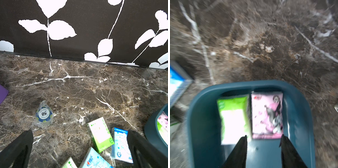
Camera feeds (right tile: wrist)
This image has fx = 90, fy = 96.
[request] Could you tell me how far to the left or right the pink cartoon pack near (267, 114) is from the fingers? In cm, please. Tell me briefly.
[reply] 0.6 centimetres to the right, approximately.
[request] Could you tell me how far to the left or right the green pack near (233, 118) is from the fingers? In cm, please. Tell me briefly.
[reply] 4.7 centimetres to the left, approximately.
